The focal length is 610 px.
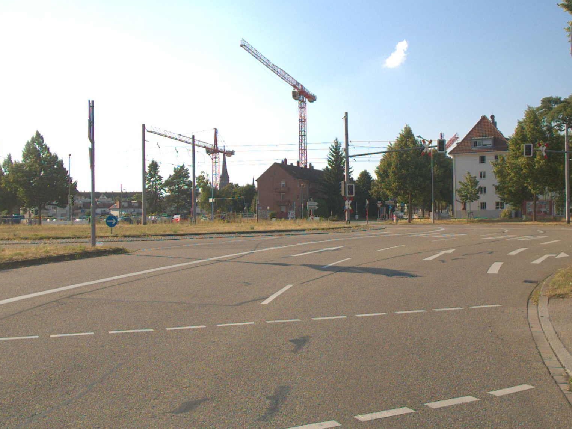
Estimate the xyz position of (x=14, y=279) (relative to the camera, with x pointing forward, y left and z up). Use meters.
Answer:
(13.83, 6.16, -1.40)

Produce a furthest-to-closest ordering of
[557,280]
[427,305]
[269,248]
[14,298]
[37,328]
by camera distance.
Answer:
[269,248] > [557,280] > [14,298] > [427,305] > [37,328]

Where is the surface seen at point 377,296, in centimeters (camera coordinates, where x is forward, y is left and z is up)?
(1087, -164, -140)

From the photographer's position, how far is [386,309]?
9.49 m

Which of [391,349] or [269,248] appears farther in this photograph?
[269,248]

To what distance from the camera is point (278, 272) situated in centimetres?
1505

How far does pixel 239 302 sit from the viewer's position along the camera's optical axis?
10.2m

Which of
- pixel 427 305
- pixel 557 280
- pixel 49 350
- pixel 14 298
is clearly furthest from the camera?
pixel 557 280

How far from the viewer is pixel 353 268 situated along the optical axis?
15.9 metres

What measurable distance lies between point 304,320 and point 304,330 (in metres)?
0.70

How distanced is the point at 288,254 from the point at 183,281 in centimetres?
769

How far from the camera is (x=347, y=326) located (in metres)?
8.13

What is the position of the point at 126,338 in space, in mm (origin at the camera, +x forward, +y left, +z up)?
(7293, 1910, -1414)

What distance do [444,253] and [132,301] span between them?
12.9 metres

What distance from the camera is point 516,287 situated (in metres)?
12.0

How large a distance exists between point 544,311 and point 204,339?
17.4ft

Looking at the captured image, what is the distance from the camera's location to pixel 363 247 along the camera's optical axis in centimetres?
2308

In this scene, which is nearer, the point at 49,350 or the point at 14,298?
the point at 49,350

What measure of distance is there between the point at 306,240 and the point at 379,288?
16256 millimetres

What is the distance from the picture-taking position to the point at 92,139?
21937 millimetres

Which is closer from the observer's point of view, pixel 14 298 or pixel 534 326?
pixel 534 326

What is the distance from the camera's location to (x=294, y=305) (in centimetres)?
981

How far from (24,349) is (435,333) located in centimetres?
487
